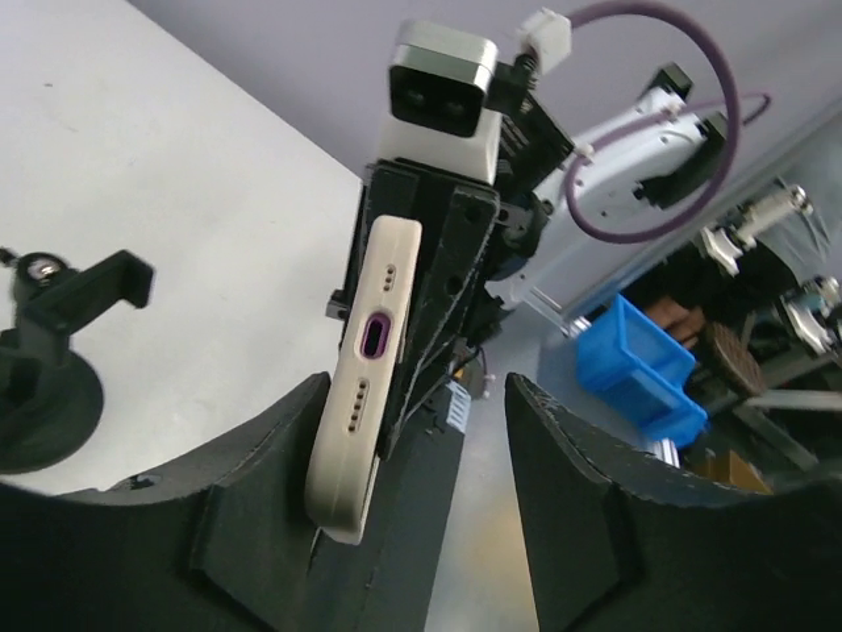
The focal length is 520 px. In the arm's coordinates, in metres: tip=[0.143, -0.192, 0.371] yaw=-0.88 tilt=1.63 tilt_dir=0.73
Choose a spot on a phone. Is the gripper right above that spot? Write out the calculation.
Phone: pixel (344, 460)
Spot straight below the gripper: (124, 629)
Gap right in the image ≈ -0.029 m, ignoring height (the point only appears right of the landing spot because of the viewpoint)
Gap up in the image ≈ -0.041 m, ignoring height (the point only appears above the landing spot because of the viewpoint)
Image right, in the arm's axes = (cos(yaw), sin(yaw)) = (cos(-0.88), sin(-0.88)) = (0.637, -0.771)
Image up, in the arm's axes = (-sin(yaw), cos(yaw)) = (0.771, 0.637)
Move = gap right * image right + gap up * image up = -0.029 * (0.637, -0.771) + (-0.041) * (0.771, 0.637) = (-0.050, -0.004) m
New position = tip + move = (0.143, -0.192) + (-0.050, -0.004) = (0.093, -0.196) m
Distance to move = sqrt((-0.050)^2 + (-0.004)^2) = 0.050 m
Lined up (within 0.02 m)? 0.050 >= 0.02, so no
